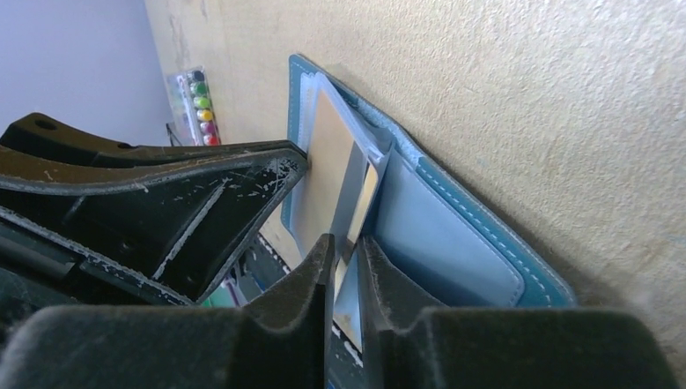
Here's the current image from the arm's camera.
the spot at pixel (112, 301) observed depth: 157mm
the spot at pixel (34, 257) distance from viewpoint: 143mm
Euclidean the spot at pixel (118, 259)–the spot at pixel (605, 128): 166mm
